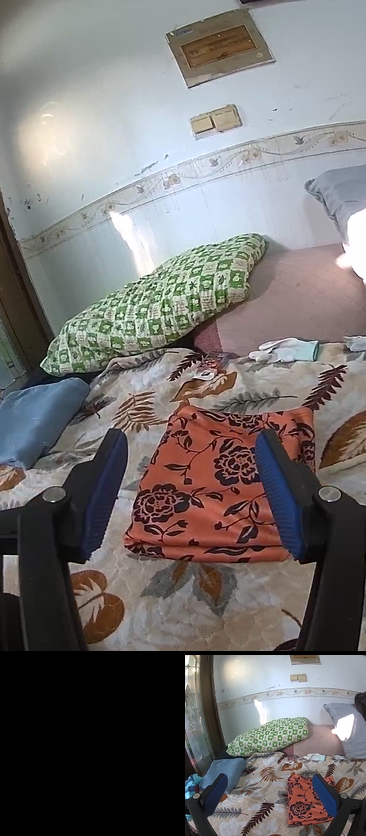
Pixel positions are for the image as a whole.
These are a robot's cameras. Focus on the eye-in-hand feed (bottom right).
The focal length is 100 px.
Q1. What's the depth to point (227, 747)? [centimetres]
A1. 90.2 cm.

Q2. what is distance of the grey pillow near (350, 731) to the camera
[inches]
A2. 24.7 in.

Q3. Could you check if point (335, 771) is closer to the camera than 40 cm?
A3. Nope.

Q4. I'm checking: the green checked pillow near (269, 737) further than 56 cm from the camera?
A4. Yep.

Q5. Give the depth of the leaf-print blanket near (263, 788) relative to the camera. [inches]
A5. 20.1 in.

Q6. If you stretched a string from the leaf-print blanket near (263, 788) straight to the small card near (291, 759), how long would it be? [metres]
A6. 0.342 m.

